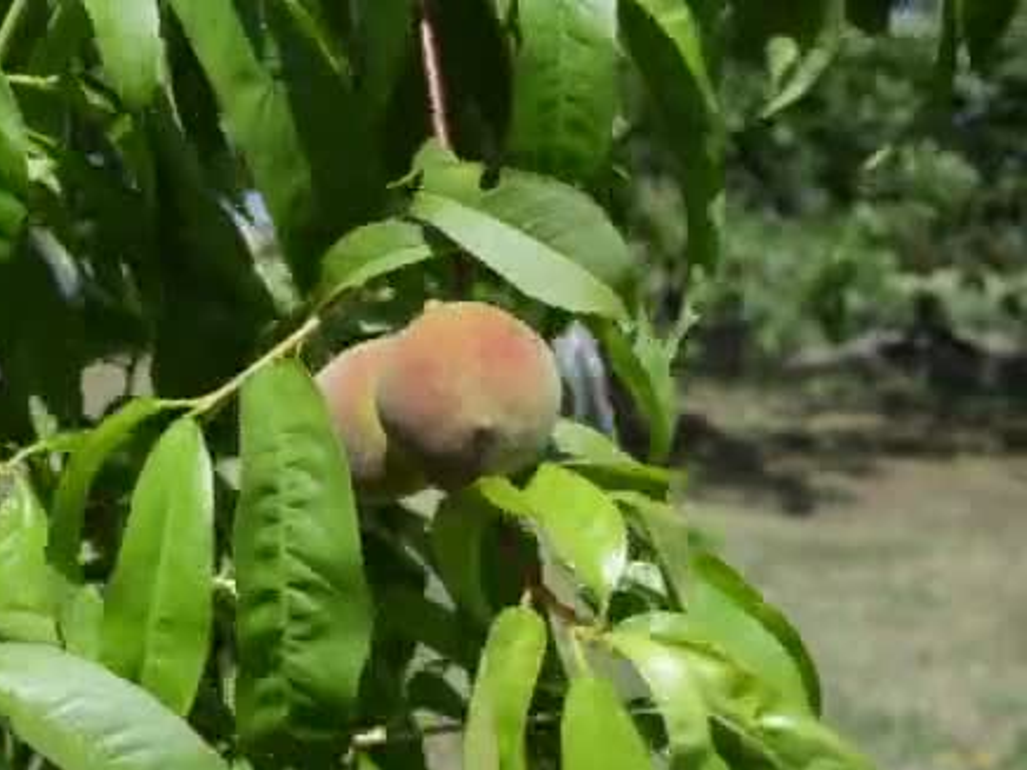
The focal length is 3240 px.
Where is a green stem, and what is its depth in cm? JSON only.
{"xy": [253, 368], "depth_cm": 91.8}
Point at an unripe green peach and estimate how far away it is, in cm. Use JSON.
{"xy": [469, 392], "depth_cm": 91.1}
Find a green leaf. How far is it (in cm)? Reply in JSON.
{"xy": [297, 566], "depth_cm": 88.5}
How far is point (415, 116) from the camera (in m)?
1.051
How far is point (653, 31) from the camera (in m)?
1.013
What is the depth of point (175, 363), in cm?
100.6
